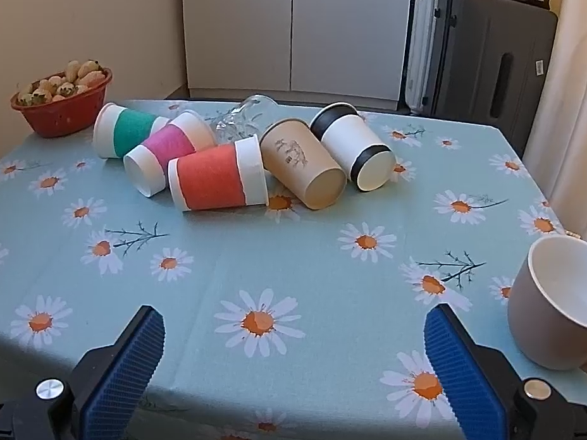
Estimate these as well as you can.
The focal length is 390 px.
1. If objects in the photo were listed from top to bottom, which of the beige mug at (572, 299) or the brown cup at (297, 160) would come later?
the beige mug
2. Is a leftward move in the image the correct choice for getting from the brown cup at (297, 160) to the beige mug?
no
3. If you scatter-plot the objects' pixel coordinates on matplotlib's default y-up axes without inverting them, which of the black-banded white cup at (343, 131) or the beige mug is plotted lower?
the black-banded white cup
4. After rotating the frame by 180°, which direction from the beige mug, right or left, would you look to find the black-banded white cup at (343, 131)?
right
5. For an observer way out past the black-banded white cup at (343, 131) and the beige mug, facing the camera, which would be the foreground object, the black-banded white cup at (343, 131) or the beige mug?
the black-banded white cup
